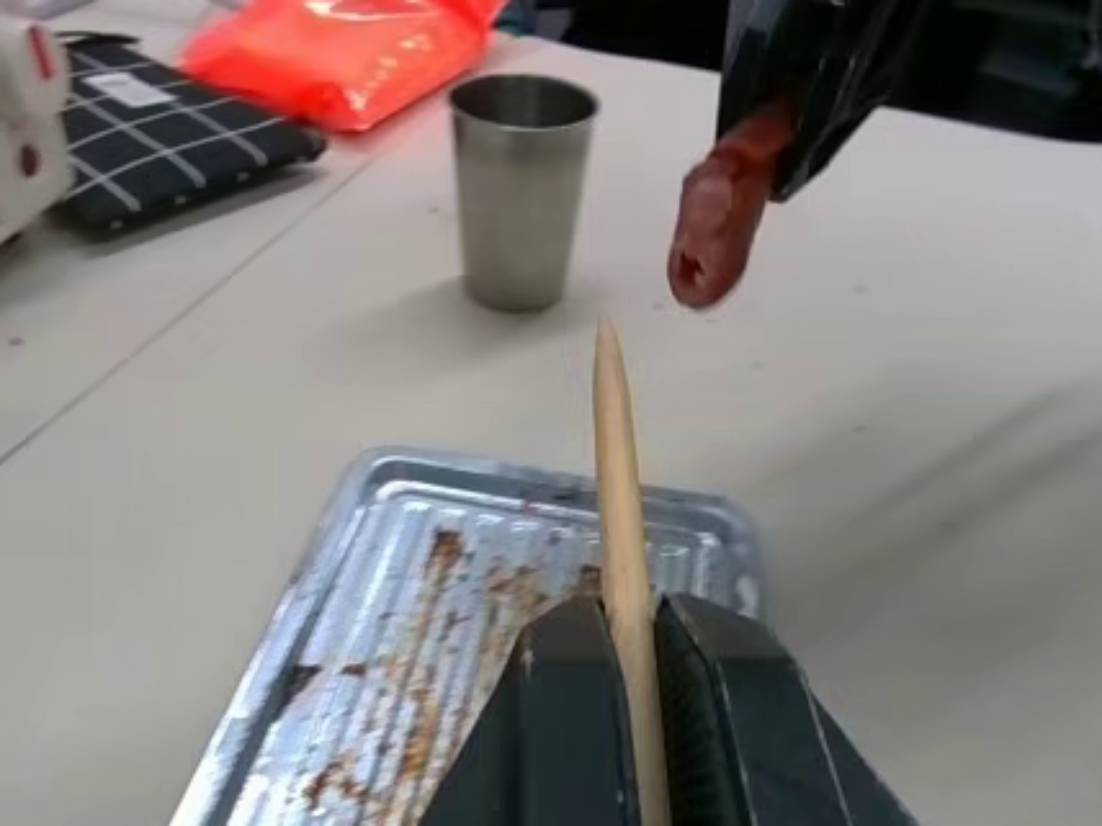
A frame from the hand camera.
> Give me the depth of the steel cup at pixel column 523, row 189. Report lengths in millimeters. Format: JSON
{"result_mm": 413}
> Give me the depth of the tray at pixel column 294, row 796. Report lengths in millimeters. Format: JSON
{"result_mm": 249}
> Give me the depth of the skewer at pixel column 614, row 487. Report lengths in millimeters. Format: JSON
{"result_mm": 116}
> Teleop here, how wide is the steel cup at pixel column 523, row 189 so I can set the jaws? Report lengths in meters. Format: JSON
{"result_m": 0.052}
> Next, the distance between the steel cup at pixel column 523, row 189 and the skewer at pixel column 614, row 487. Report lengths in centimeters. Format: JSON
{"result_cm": 33.1}
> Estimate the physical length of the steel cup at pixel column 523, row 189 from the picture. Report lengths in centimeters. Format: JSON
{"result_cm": 10.0}
